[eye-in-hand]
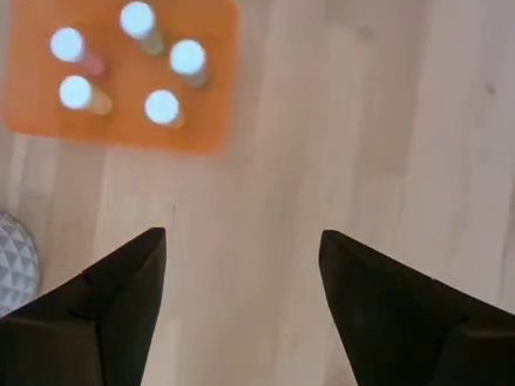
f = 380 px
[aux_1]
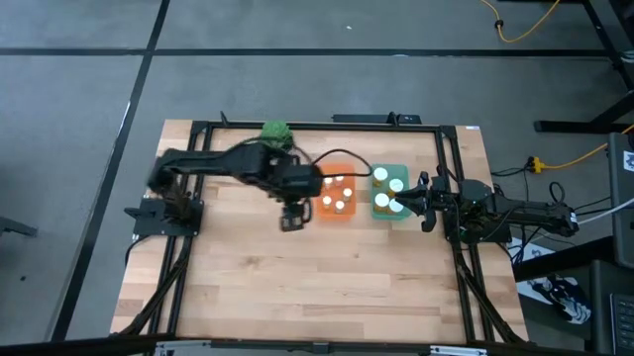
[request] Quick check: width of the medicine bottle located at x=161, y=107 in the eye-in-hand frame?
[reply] 2.8 centimetres
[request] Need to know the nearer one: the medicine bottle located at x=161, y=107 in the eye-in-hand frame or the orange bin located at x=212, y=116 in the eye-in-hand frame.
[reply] The medicine bottle
